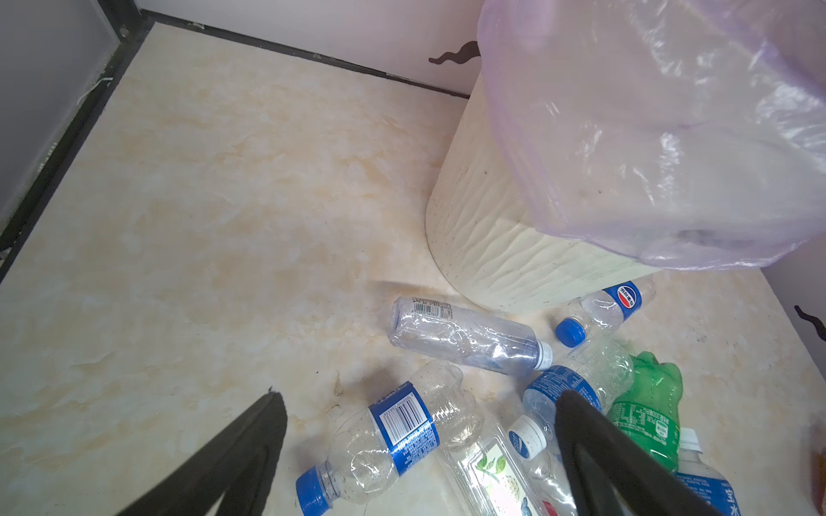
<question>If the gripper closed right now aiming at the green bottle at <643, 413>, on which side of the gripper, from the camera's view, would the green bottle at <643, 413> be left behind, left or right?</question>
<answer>right</answer>
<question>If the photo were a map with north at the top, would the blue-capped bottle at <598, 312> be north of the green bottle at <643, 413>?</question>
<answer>yes</answer>
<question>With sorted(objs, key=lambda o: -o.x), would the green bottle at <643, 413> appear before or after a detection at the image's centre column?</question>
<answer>before</answer>
